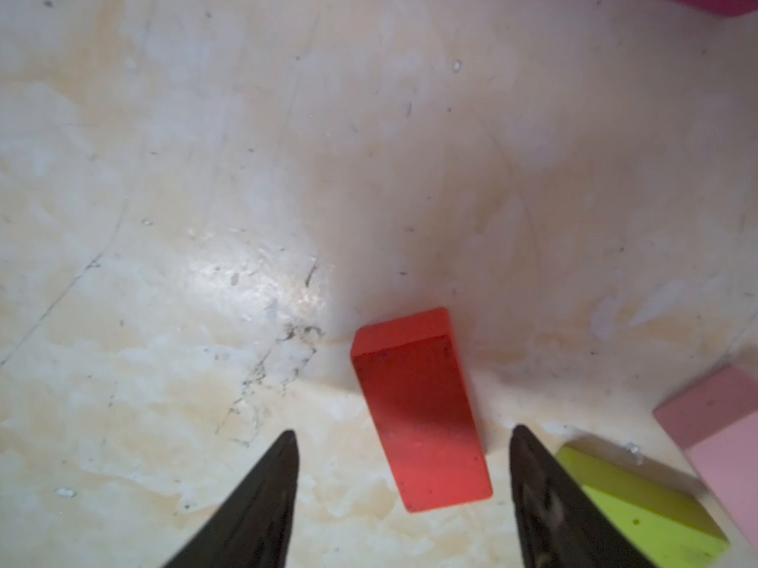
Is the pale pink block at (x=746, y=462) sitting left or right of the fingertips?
Right

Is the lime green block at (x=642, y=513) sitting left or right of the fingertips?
Right

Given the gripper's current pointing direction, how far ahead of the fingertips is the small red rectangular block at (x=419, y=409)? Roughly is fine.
Around 1 centimetre

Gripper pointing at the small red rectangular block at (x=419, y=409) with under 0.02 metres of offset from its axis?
Yes

